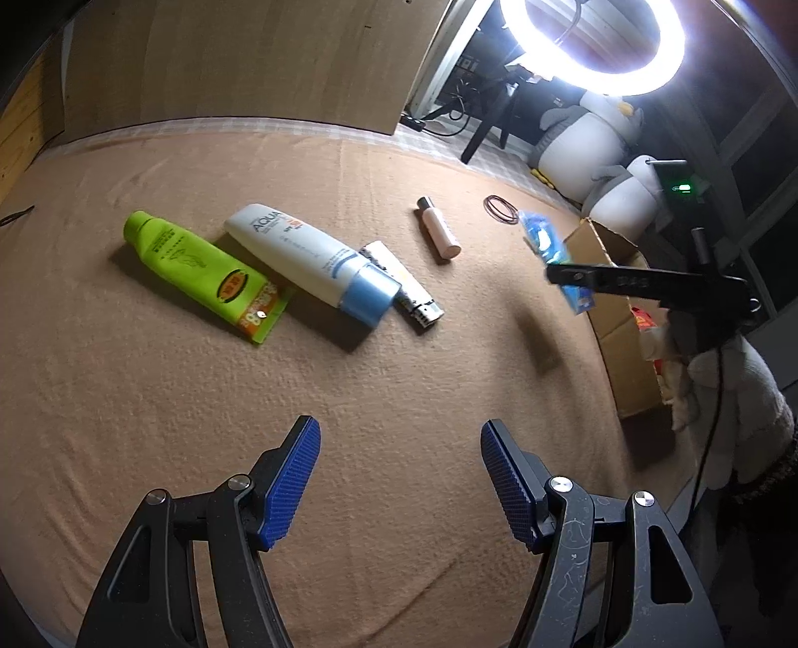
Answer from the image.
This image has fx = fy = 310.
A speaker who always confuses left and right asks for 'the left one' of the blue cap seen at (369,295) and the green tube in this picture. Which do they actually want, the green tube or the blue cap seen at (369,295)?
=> the blue cap
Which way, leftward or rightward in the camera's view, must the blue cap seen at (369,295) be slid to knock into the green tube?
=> leftward
